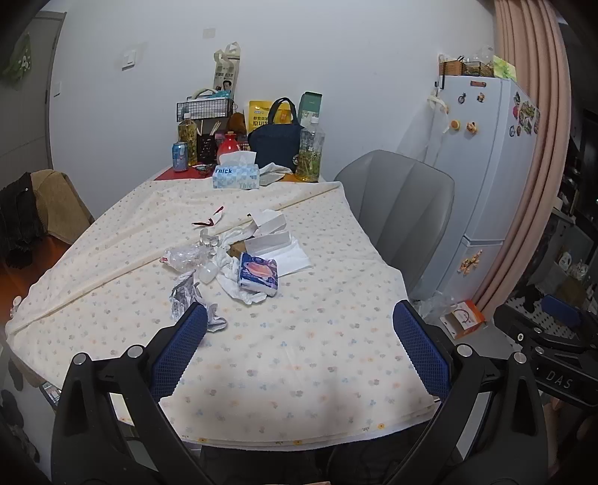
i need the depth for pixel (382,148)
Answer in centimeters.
Approximately 119.4 cm.
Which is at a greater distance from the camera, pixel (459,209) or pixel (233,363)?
Pixel (459,209).
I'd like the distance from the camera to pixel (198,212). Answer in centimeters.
Approximately 50.2 cm.
